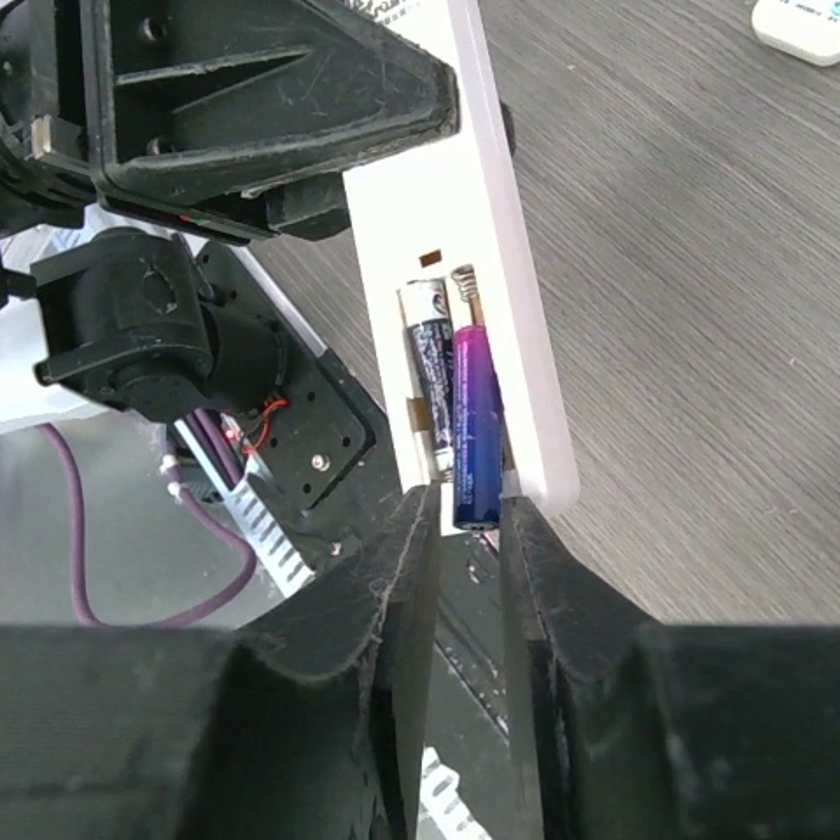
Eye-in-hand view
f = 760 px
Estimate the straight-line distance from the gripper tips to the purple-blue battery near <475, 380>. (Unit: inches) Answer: 1.1 in
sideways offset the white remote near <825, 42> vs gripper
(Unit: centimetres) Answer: right: 15.7 cm
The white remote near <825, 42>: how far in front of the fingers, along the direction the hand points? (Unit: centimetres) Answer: 26.6 cm
